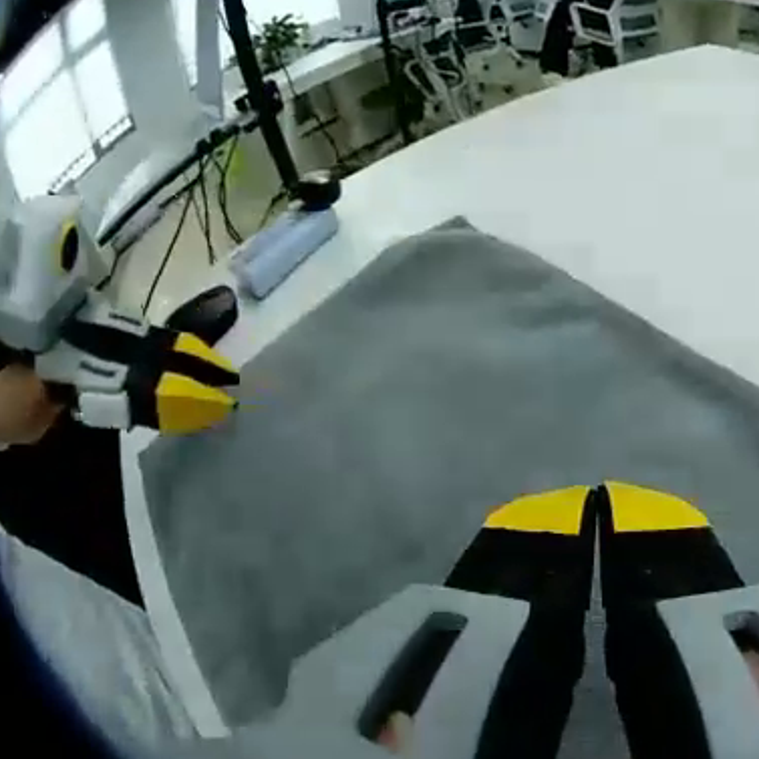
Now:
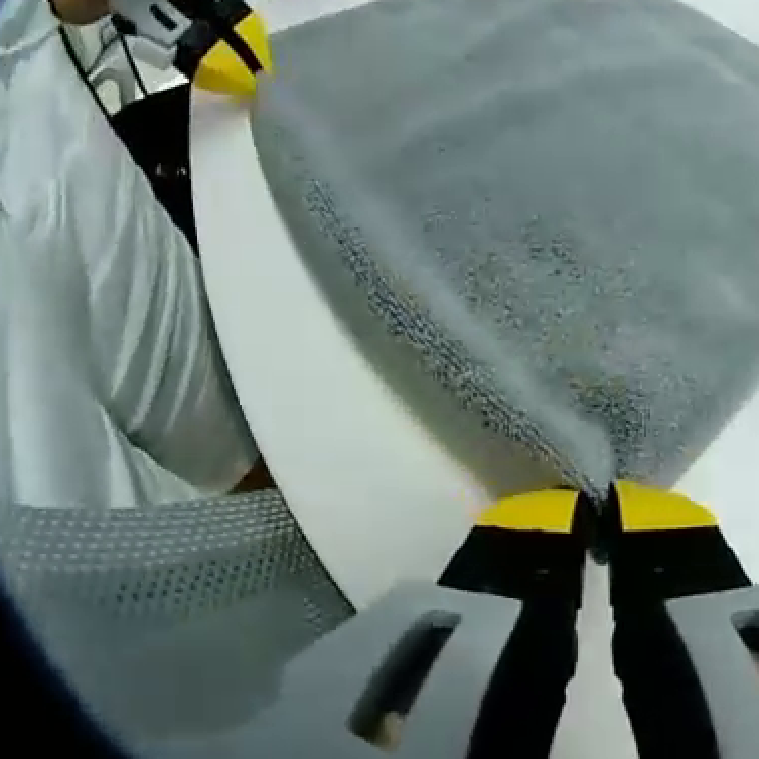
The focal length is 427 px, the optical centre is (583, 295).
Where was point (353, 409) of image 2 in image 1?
out of view
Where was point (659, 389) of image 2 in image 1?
out of view
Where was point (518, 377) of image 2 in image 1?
out of view
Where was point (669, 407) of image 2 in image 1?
out of view
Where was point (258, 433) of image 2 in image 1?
out of view
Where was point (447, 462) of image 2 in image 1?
out of view
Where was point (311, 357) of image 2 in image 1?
out of view
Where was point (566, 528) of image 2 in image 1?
on the gripper
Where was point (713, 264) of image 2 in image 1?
out of view
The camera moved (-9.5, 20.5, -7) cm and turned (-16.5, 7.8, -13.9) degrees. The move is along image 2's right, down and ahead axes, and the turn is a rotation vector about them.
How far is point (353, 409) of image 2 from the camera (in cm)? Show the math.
Same point in image 1: out of view, so can't triangulate
Estimated depth ~ 13.0 cm
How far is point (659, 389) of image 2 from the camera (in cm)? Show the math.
Same point in image 1: out of view, so can't triangulate
Estimated depth ~ 14.7 cm
